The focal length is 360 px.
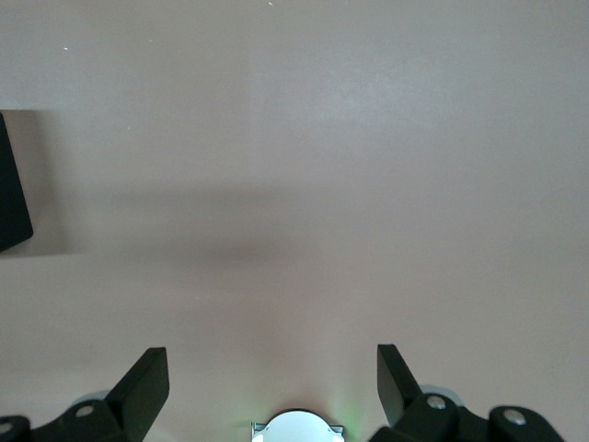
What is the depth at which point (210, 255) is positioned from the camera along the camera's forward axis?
650 mm

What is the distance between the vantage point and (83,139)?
0.605 m

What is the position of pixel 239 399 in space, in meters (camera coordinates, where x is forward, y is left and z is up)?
(0.724, 0.117, -0.361)

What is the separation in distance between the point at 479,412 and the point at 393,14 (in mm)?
765

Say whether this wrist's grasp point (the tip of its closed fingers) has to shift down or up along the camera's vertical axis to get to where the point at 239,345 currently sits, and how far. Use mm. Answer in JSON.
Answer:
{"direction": "down", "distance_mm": 181}

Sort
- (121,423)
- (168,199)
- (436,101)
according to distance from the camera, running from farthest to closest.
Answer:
(168,199)
(436,101)
(121,423)

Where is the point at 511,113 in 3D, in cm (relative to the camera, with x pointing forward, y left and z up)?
(58.1, -35.3, 17.9)

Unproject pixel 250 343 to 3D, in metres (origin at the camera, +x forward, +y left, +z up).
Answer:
(0.692, 0.090, -0.237)

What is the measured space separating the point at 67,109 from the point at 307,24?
0.422 metres

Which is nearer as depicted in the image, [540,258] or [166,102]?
[166,102]

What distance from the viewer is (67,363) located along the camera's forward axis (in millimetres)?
713

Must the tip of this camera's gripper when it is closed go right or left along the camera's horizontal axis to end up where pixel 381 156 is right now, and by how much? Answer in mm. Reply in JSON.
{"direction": "right", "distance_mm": 154}

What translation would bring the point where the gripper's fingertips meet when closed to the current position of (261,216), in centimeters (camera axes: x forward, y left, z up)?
(46.7, 5.1, 7.0)

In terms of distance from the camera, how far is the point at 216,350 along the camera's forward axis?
0.698 metres

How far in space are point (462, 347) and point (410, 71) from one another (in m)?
0.517

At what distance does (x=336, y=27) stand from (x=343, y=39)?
21 millimetres

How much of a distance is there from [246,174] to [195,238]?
15.1 cm

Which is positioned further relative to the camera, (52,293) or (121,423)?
(52,293)

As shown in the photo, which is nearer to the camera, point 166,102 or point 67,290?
point 166,102

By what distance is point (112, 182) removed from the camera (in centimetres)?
62.2

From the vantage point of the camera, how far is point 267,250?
646 millimetres

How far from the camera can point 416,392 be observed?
115 millimetres

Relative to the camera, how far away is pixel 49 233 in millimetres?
647

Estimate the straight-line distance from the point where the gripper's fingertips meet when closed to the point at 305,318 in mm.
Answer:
528

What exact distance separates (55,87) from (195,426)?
69.9 cm

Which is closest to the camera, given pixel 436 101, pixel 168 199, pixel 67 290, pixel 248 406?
pixel 436 101

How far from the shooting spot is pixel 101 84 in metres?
0.582
